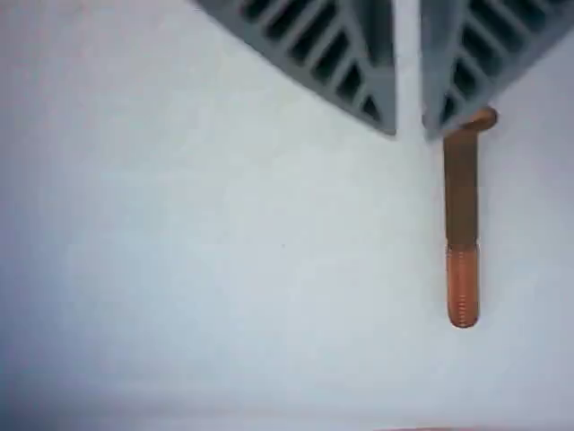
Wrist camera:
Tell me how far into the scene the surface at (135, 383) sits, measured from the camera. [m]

0.228m.

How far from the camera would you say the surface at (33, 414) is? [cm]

22.9cm.

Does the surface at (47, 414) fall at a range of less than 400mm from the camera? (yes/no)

Yes.

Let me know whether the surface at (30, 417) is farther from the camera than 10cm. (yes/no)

Yes.

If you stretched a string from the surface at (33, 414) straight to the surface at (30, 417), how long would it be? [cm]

0.3cm.

